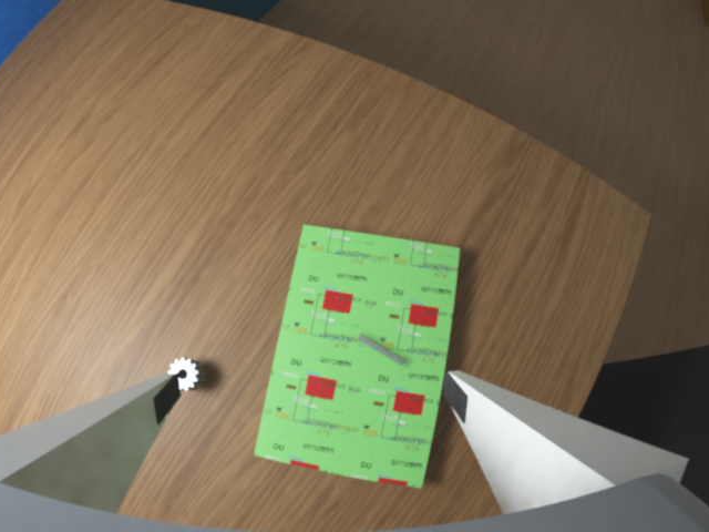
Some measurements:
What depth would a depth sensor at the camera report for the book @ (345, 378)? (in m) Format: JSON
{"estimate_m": 0.339}
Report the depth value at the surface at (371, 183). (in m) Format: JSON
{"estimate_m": 0.409}
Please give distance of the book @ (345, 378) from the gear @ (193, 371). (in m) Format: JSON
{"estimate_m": 0.137}
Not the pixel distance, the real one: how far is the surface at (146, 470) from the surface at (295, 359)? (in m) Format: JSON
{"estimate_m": 0.195}
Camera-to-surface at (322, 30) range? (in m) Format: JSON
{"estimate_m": 1.642}
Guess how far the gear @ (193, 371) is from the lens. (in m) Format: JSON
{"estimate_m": 0.339}
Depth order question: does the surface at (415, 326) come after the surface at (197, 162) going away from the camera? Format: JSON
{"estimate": false}
